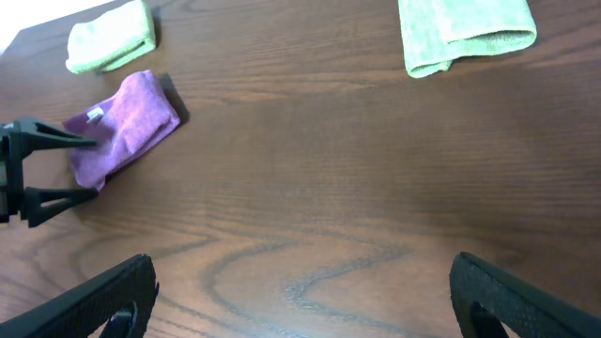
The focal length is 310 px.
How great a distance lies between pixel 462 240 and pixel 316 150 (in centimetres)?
16.3

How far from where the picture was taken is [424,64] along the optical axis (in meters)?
0.313

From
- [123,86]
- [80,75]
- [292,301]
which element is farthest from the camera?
[80,75]

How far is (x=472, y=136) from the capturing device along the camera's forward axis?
28.0 cm

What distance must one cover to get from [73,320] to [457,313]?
10.0cm

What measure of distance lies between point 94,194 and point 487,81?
505mm

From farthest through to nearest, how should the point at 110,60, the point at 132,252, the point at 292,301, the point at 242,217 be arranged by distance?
the point at 110,60 > the point at 132,252 > the point at 242,217 > the point at 292,301

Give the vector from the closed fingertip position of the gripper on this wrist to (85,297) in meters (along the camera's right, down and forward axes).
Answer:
(-0.049, -0.005, -0.025)

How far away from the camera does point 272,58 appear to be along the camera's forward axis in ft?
1.383

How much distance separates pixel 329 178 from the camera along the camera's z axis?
0.314 metres

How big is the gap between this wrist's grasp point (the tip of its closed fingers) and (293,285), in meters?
0.200

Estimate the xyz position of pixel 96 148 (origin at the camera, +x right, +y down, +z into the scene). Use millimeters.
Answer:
(-277, -26, 416)

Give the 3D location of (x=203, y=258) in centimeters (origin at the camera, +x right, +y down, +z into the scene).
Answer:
(-10.1, 9.8, 32.6)

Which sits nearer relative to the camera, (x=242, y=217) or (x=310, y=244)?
(x=310, y=244)

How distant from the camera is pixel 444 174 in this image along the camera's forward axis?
0.275 metres

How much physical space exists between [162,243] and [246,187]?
0.393 ft

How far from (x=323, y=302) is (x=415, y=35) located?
0.287 meters

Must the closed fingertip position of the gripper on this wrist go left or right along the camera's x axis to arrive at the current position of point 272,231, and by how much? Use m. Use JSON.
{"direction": "left", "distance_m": 0.025}

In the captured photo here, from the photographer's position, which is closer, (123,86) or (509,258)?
(509,258)

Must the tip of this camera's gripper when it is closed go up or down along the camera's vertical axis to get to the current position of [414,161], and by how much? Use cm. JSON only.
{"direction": "up", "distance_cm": 4.1}

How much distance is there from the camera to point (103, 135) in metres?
0.425

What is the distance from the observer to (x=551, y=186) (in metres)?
0.241

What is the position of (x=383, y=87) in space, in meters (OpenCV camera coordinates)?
(0.095, -0.089, 0.338)

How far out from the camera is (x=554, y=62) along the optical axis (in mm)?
282

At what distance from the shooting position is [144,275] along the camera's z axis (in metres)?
0.093

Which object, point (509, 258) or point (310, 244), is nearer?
point (509, 258)

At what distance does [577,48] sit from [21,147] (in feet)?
1.889
